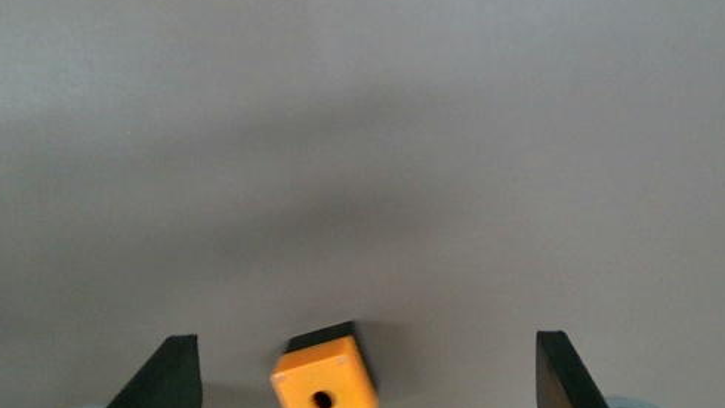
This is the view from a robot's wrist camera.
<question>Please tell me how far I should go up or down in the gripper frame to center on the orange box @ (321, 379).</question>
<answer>8.0 in down</answer>
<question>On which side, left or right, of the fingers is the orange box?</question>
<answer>left</answer>
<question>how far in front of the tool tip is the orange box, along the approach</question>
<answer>roughly 13.1 in</answer>
